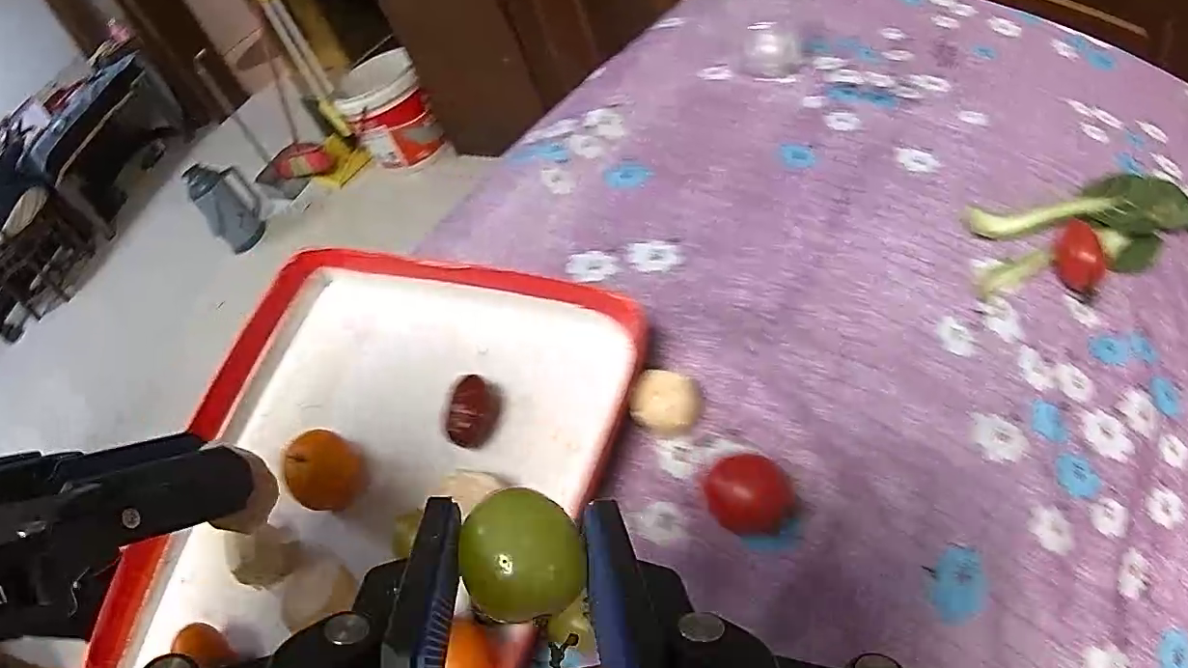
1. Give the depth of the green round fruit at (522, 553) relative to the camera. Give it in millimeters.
Around 111 mm.
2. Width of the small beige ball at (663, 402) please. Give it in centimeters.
roughly 3.0 cm
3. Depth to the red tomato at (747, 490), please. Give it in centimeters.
I'd estimate 19.5 cm.
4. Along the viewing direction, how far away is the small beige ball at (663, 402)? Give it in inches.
Depth: 9.1 in.
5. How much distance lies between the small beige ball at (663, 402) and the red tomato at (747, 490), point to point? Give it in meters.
0.052 m
